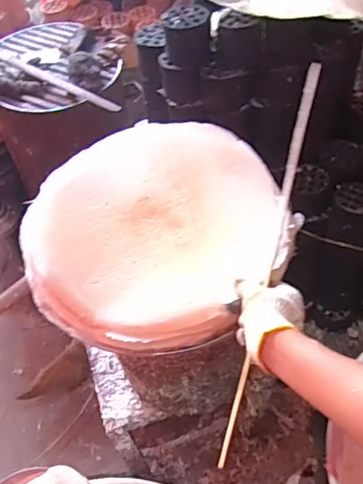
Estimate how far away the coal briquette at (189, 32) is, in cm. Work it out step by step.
Opposite edges: (186, 4), (186, 68)
Physical size ≈ 13.6 cm
Size in the image = 68 − 4 = 64 px
Focal length ≈ 500 px
Depth = focal length × physical size ÷ size in the image = 500 × 13.6 ÷ 64 = 106.2 cm
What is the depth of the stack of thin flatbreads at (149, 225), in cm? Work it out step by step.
Opposite edges: (19, 237), (276, 237)
Physical size ≈ 37.0 cm
Size in the image = 276 − 19 = 257 px
Depth = focal length × physical size ÷ size in the image = 500 × 37.0 ÷ 257 = 72.0 cm
